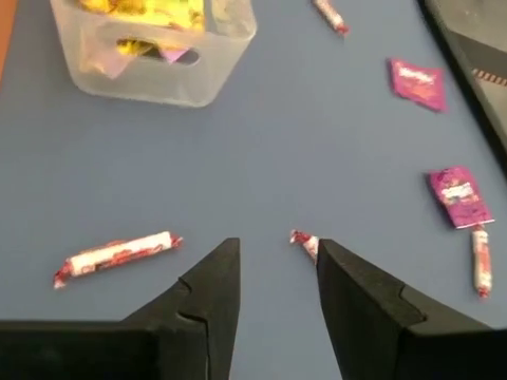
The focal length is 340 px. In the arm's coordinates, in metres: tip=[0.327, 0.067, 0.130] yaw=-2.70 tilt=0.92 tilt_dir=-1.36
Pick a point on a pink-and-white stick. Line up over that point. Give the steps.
Pink-and-white stick: at (306, 245)
Where the gripper would land: (201, 321)
Offset right in the image ≈ 0.081 m
Offset up in the image ≈ 0.064 m
Image right, in the arm's axes = (cos(yaw), sin(yaw)) = (cos(-2.70), sin(-2.70)) = (-0.904, -0.427)
Image up, in the arm's axes = (-sin(yaw), cos(yaw)) = (0.427, -0.904)
Move = offset right × image right + offset up × image up = 0.081 × (-0.904, -0.427) + 0.064 × (0.427, -0.904) = (-0.046, -0.092) m
Target = tip + move = (0.327, 0.067) + (-0.046, -0.092) = (0.281, -0.025) m
Distance to move = √((-0.046)² + (-0.092)²) = 0.103 m
Already lined up (within 0.02 m)? 0.103 ≥ 0.02, so no
